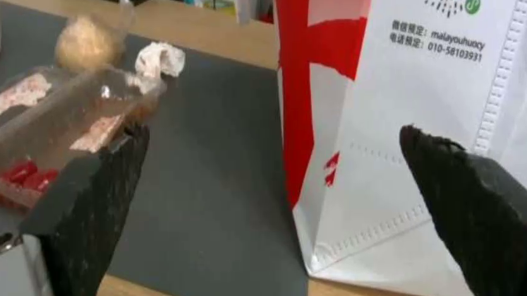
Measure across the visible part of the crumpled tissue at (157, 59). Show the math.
Physical size ≈ 7.5 cm
Edge pixels: (136, 58), (184, 62)
Size in pixels = sqrt((184 - 136)^2 + (62 - 58)^2) = 48 px
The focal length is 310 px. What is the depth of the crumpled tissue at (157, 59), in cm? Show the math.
Distance = focal length * physical size / size in pixels = 310 * 7.5 / 48 = 48.4 cm
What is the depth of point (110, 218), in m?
0.099
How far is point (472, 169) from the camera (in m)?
0.088
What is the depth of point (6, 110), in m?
0.343
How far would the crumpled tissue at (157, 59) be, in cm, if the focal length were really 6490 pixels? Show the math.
Distance = focal length * physical size / size in pixels = 6490 * 7.5 / 48 = 1014.1 cm
